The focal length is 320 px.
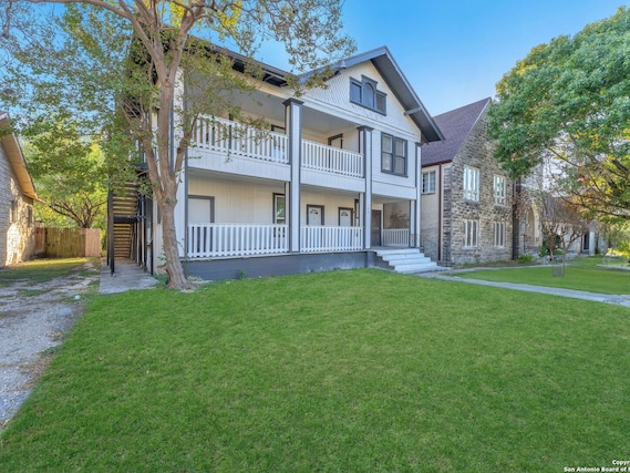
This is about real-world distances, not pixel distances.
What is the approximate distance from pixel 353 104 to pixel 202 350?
11.9m

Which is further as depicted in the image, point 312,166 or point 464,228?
point 464,228

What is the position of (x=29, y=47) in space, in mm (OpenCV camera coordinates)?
(-6673, -4420, 7310)

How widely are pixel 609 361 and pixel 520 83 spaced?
49.0 feet

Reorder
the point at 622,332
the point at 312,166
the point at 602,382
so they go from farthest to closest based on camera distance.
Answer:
the point at 312,166 → the point at 622,332 → the point at 602,382

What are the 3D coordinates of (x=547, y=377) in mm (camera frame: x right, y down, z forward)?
(2702, 1637, 3859)

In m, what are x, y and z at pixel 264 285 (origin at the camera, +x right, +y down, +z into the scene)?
(-1.32, 1.25, 8.24)

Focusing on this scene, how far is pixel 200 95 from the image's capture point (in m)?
8.40

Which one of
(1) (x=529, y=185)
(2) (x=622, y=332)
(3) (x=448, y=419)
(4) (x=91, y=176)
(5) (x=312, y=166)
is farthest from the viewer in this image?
(1) (x=529, y=185)

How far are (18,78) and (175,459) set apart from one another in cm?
937

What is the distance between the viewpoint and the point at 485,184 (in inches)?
768

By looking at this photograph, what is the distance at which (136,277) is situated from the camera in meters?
9.62

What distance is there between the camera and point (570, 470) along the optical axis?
245 cm

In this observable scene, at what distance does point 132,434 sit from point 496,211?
859 inches

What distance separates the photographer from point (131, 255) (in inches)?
727

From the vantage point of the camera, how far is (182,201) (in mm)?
8878

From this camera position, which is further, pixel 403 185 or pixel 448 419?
pixel 403 185

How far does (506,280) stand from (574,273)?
6.02m

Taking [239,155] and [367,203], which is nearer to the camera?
[239,155]

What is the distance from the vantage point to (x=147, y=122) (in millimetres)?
7839

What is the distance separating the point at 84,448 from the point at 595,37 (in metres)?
18.5

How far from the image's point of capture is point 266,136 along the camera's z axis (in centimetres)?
953

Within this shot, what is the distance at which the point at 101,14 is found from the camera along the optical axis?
26.3 feet
